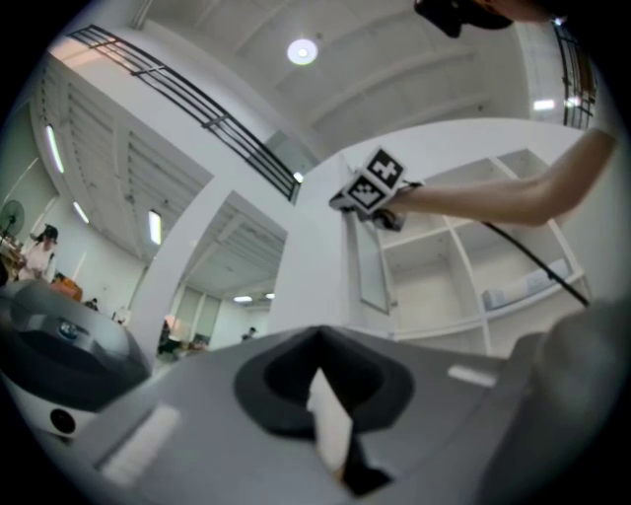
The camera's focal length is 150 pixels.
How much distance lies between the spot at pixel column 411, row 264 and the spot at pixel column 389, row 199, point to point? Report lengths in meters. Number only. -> 0.511
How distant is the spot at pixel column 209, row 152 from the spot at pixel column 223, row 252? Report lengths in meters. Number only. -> 2.011
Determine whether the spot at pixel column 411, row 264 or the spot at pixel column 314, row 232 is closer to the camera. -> spot at pixel column 411, row 264
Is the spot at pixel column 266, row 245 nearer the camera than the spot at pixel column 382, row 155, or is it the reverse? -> spot at pixel column 382, row 155
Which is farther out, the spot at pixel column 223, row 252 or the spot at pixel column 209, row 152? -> spot at pixel column 223, row 252
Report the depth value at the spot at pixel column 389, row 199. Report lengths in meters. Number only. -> 0.252
